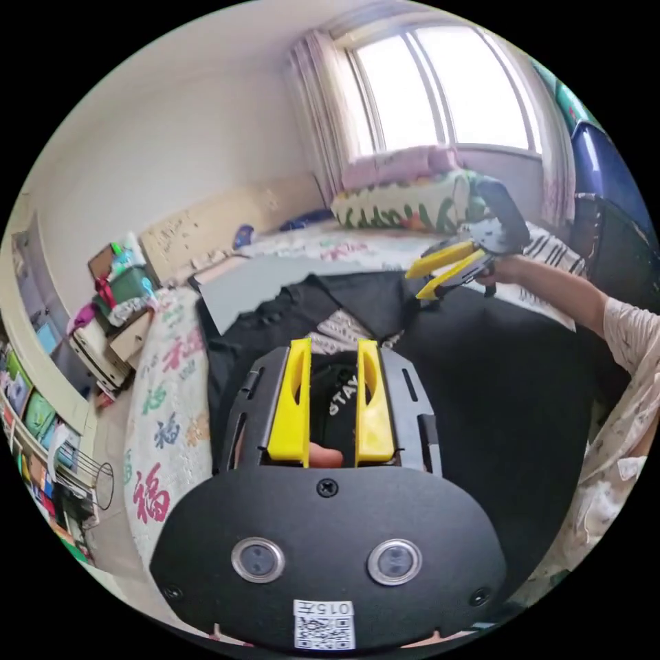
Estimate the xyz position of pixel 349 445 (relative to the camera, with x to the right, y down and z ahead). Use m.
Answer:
(0.020, 0.146, 0.235)

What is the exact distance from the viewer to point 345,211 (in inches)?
53.05

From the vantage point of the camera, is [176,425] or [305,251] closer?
[176,425]

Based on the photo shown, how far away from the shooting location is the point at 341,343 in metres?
0.383

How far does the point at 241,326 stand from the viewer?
0.513 m

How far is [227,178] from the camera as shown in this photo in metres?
1.593

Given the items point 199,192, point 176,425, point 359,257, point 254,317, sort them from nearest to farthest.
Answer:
point 176,425 < point 254,317 < point 359,257 < point 199,192

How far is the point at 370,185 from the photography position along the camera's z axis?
118.4 cm

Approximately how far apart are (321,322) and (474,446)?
15.02 inches

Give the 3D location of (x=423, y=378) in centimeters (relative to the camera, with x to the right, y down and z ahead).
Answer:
(14.2, 6.7, 28.5)

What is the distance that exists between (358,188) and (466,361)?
1.586 m

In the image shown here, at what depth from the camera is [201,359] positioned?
0.471 meters

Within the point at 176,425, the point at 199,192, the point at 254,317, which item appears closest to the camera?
the point at 176,425

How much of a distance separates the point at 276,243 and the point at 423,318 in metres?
1.528

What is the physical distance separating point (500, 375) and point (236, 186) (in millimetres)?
2743

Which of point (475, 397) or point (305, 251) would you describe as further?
point (305, 251)

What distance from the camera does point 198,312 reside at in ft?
2.492

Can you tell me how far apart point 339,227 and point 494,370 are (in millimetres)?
1640

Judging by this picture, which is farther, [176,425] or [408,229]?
[408,229]

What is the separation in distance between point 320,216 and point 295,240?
922mm

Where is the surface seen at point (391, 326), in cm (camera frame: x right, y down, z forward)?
(11.8, -2.1, 38.9)

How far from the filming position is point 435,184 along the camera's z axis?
79.0 cm

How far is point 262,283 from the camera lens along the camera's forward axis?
0.787 metres
